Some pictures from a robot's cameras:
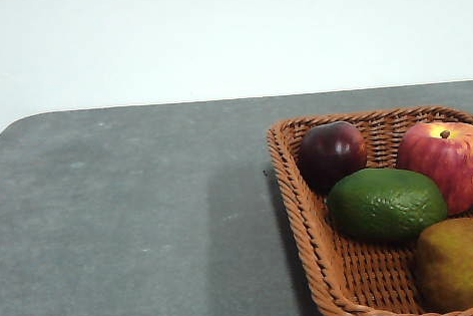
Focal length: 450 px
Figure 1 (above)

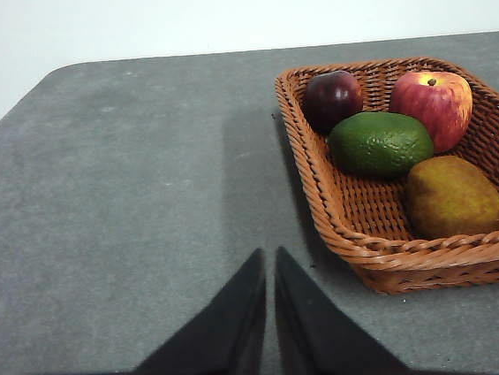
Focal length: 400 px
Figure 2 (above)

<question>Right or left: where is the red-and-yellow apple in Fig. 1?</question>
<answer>right</answer>
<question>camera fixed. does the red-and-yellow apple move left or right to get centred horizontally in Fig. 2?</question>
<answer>left</answer>
